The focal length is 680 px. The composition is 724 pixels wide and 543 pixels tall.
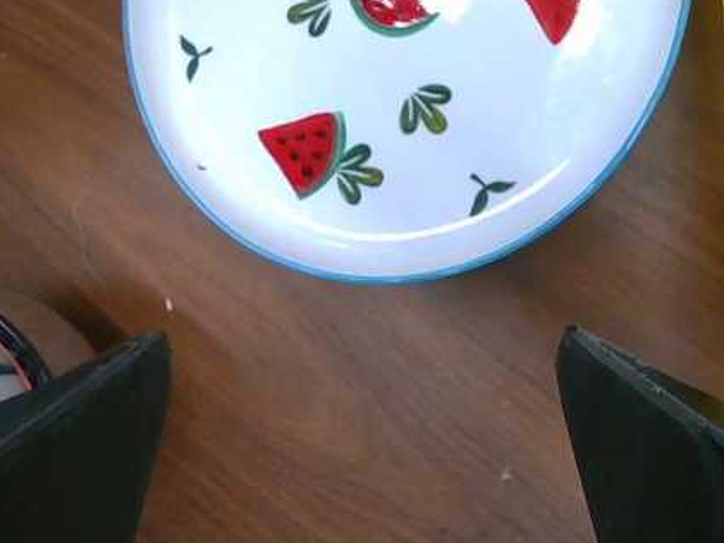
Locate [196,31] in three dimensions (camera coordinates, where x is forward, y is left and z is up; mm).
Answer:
(269, 66, 96)

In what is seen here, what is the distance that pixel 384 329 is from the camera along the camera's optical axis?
0.279m

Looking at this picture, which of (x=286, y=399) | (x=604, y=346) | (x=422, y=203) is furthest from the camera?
(x=286, y=399)

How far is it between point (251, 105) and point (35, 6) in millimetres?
134

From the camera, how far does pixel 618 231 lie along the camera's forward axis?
0.808ft

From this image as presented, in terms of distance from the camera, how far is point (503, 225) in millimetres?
232

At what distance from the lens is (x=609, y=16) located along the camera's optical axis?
0.217 metres

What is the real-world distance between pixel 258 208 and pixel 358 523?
14.2 cm

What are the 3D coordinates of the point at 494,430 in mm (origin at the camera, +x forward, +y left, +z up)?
(270, -53, -63)

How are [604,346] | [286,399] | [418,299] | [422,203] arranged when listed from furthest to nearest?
[286,399] > [418,299] > [422,203] > [604,346]

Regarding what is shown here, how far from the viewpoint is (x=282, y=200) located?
263mm

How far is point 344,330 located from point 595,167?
122mm

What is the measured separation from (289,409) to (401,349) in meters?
0.059

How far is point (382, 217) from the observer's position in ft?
0.823

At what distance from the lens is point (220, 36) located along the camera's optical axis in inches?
10.48

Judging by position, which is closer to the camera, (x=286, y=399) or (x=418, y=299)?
(x=418, y=299)

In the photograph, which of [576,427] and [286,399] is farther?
[286,399]

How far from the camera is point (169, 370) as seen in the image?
151 mm

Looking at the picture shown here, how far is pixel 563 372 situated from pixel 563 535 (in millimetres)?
150

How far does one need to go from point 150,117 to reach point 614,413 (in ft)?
0.707

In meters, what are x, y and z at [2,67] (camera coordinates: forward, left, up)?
(0.324, 0.173, 0.098)

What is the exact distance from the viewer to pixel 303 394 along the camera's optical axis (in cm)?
29.4

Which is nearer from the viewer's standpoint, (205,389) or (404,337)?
(404,337)
